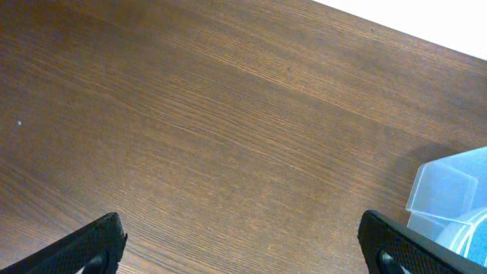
State the distance between the gripper fingertips and the container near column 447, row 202. (in centimeters) Answer in JSON.
=> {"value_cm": 33.3}
